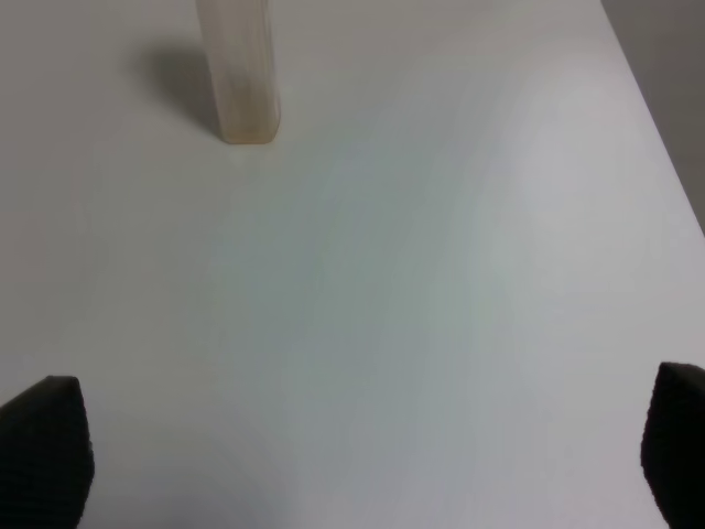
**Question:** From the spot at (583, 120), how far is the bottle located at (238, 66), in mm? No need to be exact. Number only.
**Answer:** 276

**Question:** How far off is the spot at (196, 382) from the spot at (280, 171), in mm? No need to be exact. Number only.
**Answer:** 176

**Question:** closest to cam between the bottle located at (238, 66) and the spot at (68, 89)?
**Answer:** bottle located at (238, 66)

